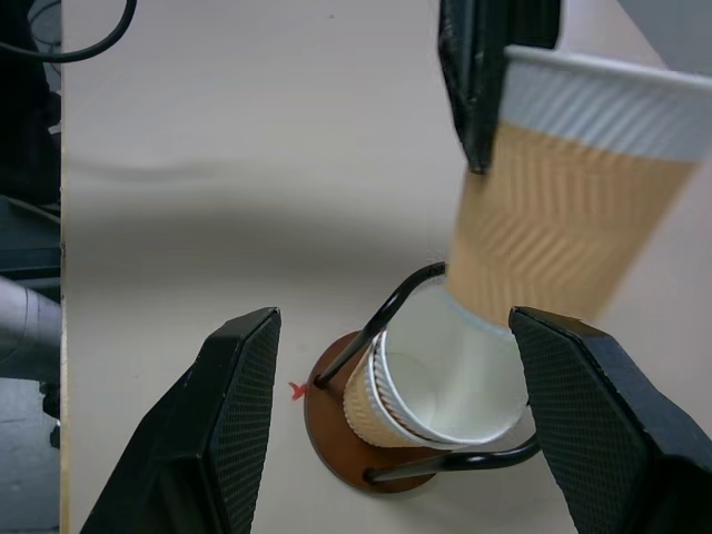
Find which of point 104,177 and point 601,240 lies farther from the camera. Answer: point 104,177
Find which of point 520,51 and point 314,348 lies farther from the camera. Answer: point 314,348
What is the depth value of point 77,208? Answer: 0.315 m
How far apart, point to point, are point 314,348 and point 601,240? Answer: 0.218 m
